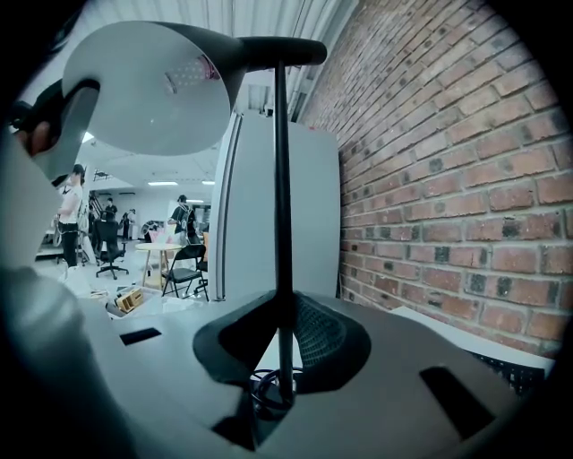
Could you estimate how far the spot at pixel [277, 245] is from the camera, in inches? About 4.0 in
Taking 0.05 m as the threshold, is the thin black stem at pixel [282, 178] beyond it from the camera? Yes
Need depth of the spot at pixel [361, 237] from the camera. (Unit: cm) About 52.9 cm
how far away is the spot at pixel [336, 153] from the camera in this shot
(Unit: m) About 0.597 m
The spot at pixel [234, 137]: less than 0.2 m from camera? No
